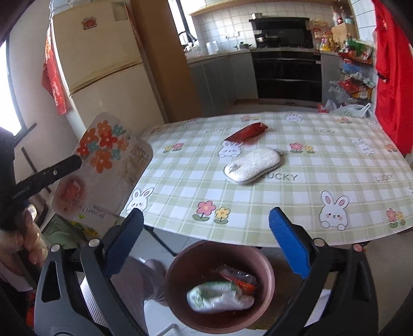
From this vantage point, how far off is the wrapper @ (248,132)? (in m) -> approximately 0.490 m
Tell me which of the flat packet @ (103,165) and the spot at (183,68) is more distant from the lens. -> the spot at (183,68)
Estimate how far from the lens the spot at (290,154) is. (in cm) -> approximately 39.8 cm
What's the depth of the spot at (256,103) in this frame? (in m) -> approximately 2.030 m
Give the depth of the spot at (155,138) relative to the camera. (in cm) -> approximately 70.5 cm
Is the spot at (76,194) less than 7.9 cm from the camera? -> no
